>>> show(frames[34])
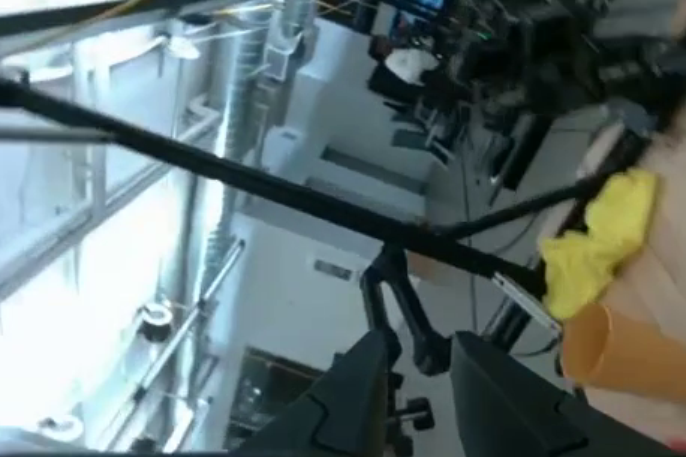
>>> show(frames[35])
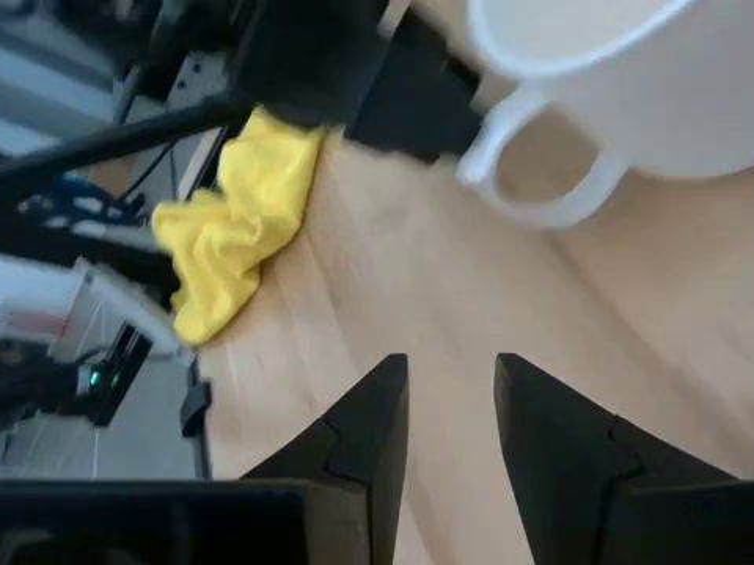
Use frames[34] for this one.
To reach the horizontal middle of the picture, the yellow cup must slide left.
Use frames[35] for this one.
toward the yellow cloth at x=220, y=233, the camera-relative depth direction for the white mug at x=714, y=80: farther
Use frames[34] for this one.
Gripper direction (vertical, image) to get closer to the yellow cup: down.
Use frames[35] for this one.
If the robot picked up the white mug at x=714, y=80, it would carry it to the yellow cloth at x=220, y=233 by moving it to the left in the frame.
